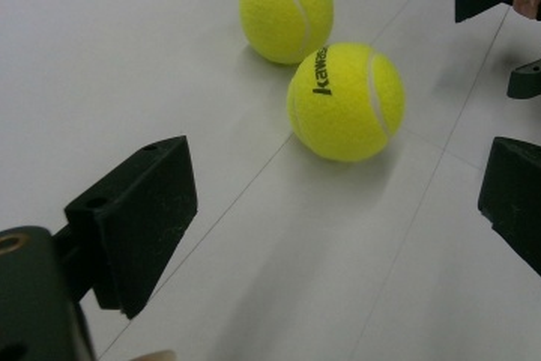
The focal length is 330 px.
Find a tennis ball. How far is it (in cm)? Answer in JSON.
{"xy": [346, 94], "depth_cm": 15.7}
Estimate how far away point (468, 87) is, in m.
0.275
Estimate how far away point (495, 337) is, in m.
0.163
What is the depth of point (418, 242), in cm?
18.6
